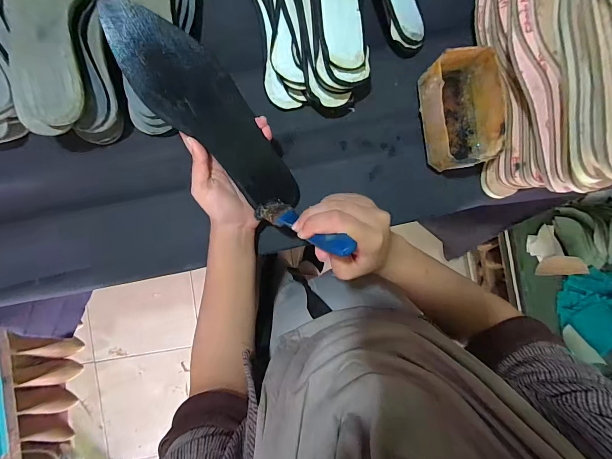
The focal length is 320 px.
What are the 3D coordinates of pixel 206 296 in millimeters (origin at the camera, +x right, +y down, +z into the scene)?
(-117, 80, 382)

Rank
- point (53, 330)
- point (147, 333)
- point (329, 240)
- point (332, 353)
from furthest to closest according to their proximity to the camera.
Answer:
point (147, 333)
point (53, 330)
point (332, 353)
point (329, 240)

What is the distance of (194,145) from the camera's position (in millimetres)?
319

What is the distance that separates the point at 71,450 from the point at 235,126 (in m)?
1.278

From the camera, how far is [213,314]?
382 millimetres

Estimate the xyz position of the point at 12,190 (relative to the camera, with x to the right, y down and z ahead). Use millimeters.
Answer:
(-416, -55, 458)

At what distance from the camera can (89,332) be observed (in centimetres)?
126.7

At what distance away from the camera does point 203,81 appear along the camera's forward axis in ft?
1.024

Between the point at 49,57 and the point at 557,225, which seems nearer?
the point at 49,57

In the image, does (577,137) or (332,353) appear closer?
(332,353)

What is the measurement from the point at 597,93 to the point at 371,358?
0.319 meters

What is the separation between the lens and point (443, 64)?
358mm

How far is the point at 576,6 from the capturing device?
30.5cm

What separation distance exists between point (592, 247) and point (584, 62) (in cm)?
54.7

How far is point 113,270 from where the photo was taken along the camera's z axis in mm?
648

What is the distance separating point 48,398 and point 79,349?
163mm

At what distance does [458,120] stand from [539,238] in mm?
461

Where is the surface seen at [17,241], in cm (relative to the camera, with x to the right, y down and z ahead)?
(-45.4, 1.9, 50.8)

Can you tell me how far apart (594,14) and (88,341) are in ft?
5.260

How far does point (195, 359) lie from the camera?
0.384 meters

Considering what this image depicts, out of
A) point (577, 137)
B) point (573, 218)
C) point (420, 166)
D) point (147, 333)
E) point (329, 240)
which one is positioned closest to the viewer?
point (329, 240)

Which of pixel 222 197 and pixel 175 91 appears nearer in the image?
pixel 175 91

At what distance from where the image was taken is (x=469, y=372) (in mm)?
247
